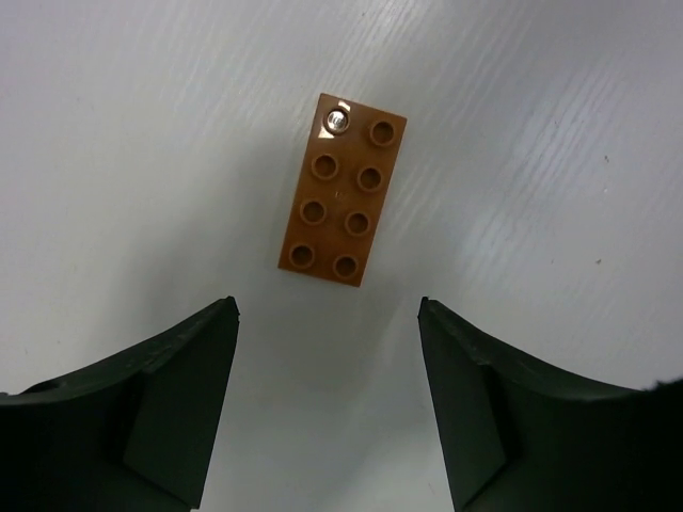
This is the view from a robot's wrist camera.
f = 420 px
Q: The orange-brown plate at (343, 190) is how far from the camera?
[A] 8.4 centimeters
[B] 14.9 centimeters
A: [B] 14.9 centimeters
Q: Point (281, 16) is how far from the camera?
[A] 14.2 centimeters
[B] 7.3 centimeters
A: [A] 14.2 centimeters
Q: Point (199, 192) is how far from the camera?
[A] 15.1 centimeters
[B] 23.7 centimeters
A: [A] 15.1 centimeters
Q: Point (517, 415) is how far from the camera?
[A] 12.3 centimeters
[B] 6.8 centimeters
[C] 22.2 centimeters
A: [B] 6.8 centimeters
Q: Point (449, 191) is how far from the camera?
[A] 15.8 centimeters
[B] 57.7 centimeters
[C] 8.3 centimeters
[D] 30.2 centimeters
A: [A] 15.8 centimeters
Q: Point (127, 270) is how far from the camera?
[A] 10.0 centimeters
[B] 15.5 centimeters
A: [B] 15.5 centimeters
